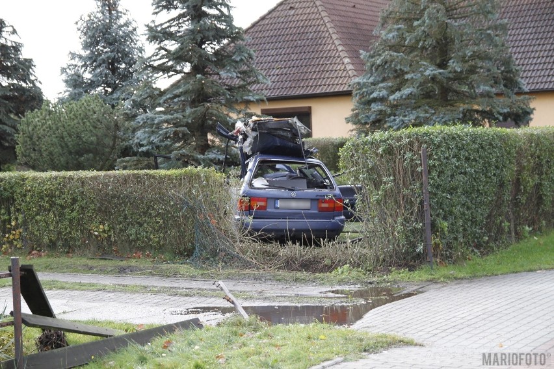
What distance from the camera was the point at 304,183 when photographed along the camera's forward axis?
1266 centimetres

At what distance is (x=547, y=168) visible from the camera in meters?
13.9

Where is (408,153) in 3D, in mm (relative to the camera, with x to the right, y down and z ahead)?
(1948, -457, 10539)

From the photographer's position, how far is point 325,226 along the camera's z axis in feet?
40.1

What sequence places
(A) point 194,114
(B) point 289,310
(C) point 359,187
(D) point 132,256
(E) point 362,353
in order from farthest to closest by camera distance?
(A) point 194,114 → (D) point 132,256 → (C) point 359,187 → (B) point 289,310 → (E) point 362,353

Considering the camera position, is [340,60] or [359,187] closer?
[359,187]

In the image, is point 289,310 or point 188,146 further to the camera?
point 188,146

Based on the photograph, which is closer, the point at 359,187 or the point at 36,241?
the point at 359,187

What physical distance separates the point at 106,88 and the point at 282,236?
22521mm

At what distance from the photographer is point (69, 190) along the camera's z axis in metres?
13.9

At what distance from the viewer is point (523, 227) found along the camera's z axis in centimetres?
1316

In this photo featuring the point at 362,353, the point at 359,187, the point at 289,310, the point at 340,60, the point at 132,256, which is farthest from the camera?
the point at 340,60

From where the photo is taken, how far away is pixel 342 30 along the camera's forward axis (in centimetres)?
2911

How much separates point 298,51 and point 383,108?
9575 mm

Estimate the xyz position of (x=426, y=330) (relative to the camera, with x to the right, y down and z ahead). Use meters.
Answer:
(1.46, 1.42, 6.92)

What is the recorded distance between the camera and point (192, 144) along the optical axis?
60.1 ft

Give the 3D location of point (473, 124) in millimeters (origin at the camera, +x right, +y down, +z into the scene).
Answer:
(5470, -1673, 19812)

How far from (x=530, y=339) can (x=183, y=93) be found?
13661 mm

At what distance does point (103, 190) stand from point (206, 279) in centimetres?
355

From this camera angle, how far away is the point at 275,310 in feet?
28.0

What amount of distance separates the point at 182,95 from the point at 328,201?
7.61 m

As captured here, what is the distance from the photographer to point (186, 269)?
1187 centimetres

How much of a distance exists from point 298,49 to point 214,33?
1097cm
